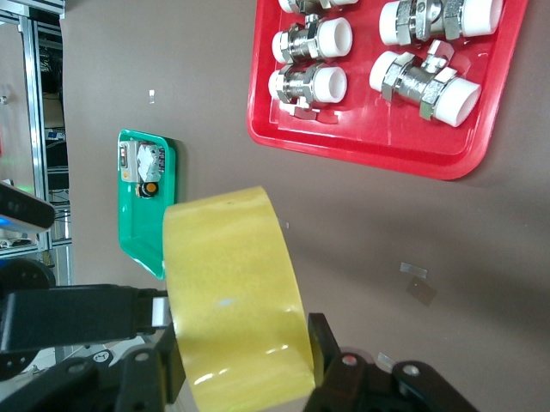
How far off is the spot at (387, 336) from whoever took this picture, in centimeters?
42.0 cm
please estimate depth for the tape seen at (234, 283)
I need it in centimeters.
12.8 cm
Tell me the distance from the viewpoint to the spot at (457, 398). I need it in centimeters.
9.4 cm
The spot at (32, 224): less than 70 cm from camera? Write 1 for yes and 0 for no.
1
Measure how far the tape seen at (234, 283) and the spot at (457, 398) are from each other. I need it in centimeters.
8.0 cm
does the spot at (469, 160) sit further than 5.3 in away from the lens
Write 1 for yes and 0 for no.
1
